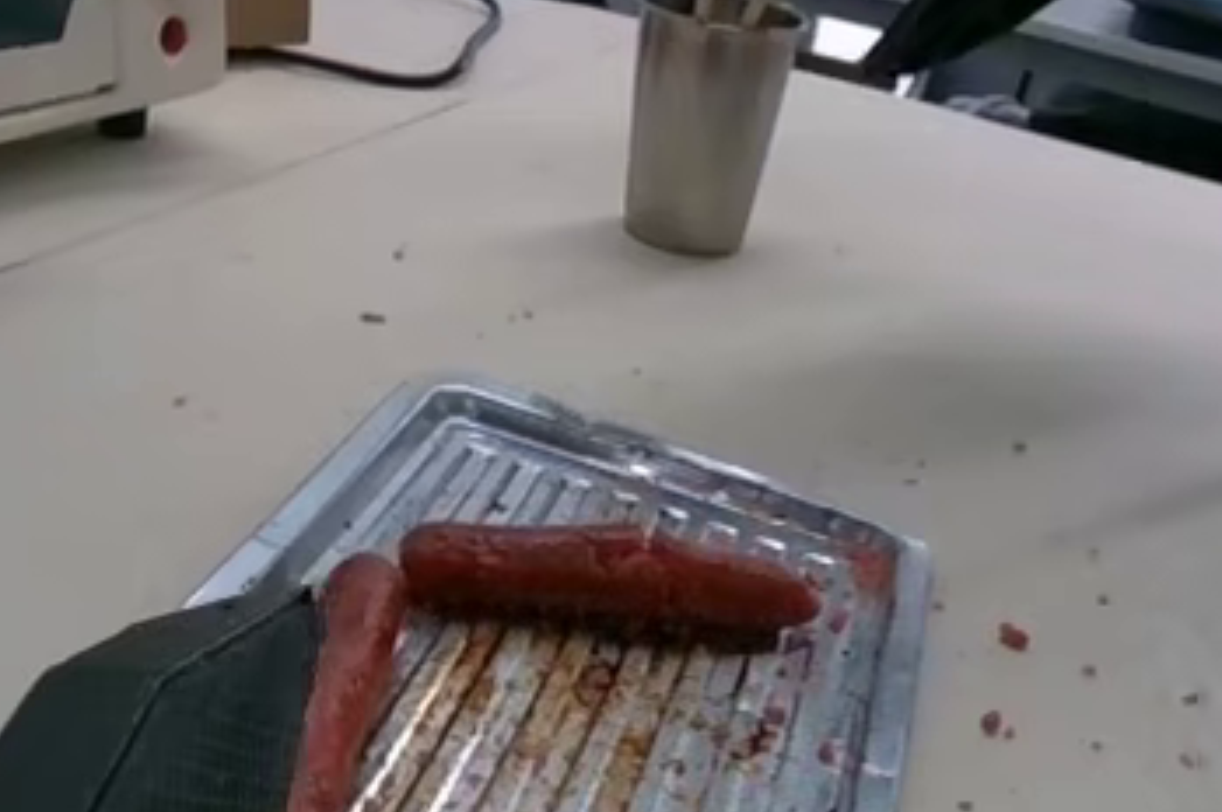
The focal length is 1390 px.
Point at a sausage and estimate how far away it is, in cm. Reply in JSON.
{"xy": [603, 572], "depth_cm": 29.3}
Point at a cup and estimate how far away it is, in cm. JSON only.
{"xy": [712, 78], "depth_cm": 48.0}
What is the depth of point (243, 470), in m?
0.335
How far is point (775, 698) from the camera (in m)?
0.288
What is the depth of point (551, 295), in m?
0.459
